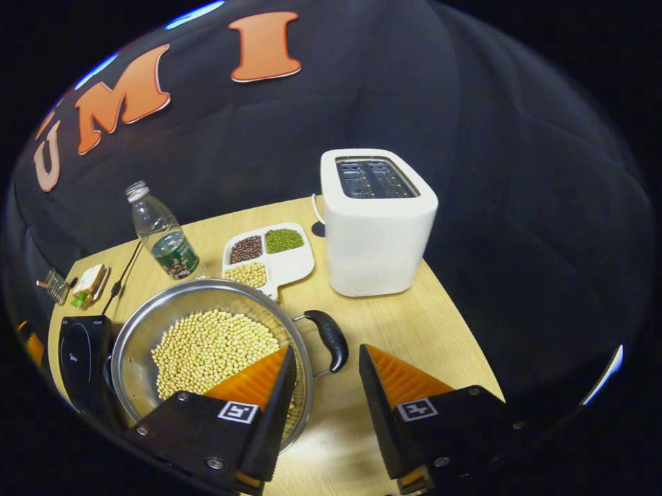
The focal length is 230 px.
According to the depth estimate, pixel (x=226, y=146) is 46.3 centimeters from the camera.
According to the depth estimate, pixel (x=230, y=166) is 50.4 centimeters from the camera.
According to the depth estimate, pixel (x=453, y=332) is 24.7 centimeters from the camera.
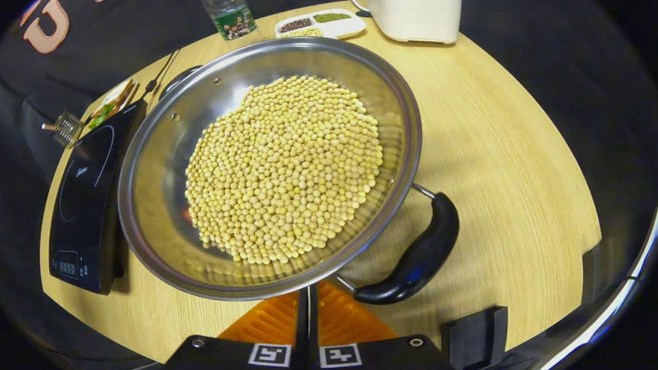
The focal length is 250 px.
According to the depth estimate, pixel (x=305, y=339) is 8.0 centimeters from the camera.
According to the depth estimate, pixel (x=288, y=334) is 8.4 centimeters from the camera.
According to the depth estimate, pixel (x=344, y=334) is 8.5 centimeters from the camera.
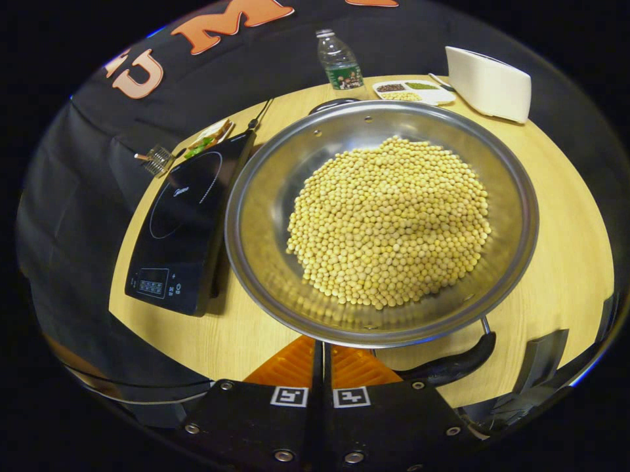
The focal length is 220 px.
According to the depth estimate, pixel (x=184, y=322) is 24.6 centimeters from the camera.
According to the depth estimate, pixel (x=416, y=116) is 18.0 centimeters from the camera.
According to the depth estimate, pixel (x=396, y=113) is 19.0 centimeters from the camera.
